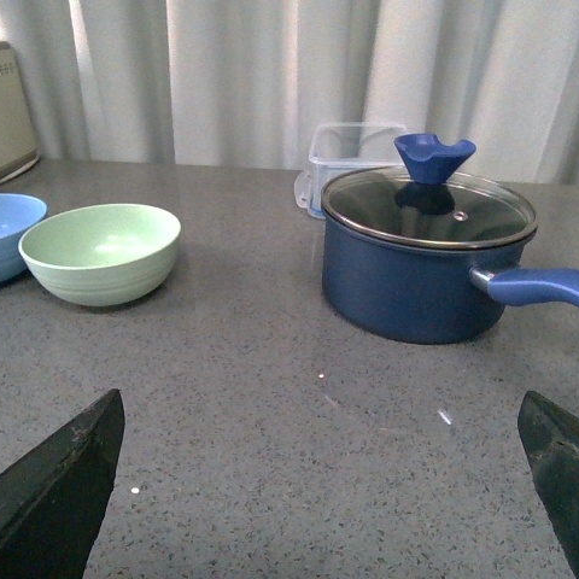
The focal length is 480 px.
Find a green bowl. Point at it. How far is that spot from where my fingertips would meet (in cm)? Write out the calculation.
Where the fingertips would meet: pixel (310, 403), depth ~ 10.0 cm
Green bowl: pixel (97, 253), depth ~ 47.6 cm
Ahead = object depth - fingertip depth = 47.6 - 10.0 = 37.6 cm
Right of the fingertips ~ -18.3 cm
Down from the fingertips ~ -6.4 cm
Distance = sqrt(ahead**2 + right**2 + down**2) = sqrt(37.6**2 + (-18.3)**2 + (-6.4)**2) = 42.3 cm
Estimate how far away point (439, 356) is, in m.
0.366
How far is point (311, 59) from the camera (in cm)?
68.3
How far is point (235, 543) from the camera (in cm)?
23.7
